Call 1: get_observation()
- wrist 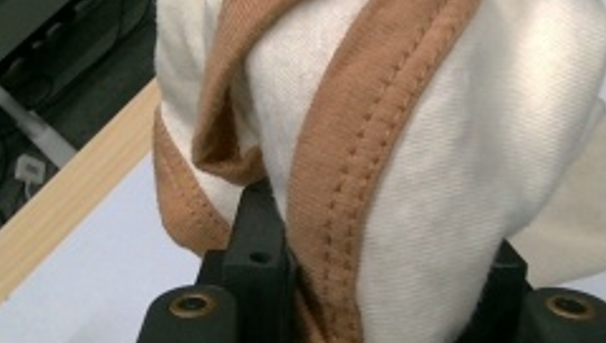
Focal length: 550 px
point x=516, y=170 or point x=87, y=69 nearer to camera point x=516, y=170
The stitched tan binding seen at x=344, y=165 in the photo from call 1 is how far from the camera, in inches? 2.8 inches
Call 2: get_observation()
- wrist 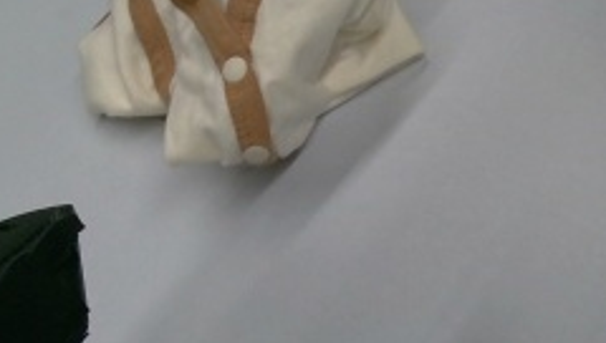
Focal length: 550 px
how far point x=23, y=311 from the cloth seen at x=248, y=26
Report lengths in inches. 5.5 inches
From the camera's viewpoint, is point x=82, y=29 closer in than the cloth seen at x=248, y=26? no
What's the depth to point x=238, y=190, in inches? 8.5 inches
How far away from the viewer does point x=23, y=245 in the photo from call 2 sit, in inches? 3.0 inches
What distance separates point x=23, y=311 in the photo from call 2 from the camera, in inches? 2.9 inches
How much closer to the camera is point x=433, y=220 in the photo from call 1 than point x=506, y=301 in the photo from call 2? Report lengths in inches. 4.1 inches
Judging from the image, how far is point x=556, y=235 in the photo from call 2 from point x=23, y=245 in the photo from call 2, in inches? 6.5 inches
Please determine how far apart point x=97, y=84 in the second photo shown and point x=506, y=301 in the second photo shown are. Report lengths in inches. 7.5 inches
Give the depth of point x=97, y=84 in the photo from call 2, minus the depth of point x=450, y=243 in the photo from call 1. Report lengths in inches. 6.9 inches
